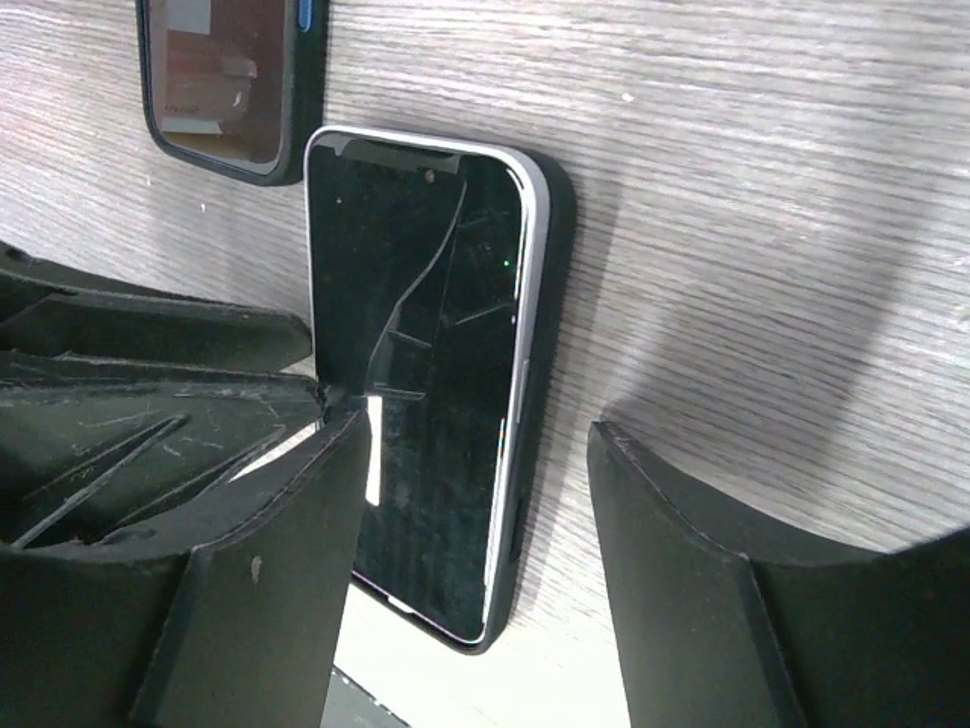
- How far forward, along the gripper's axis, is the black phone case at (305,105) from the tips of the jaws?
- 7.9 cm
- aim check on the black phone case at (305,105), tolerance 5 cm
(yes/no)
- no
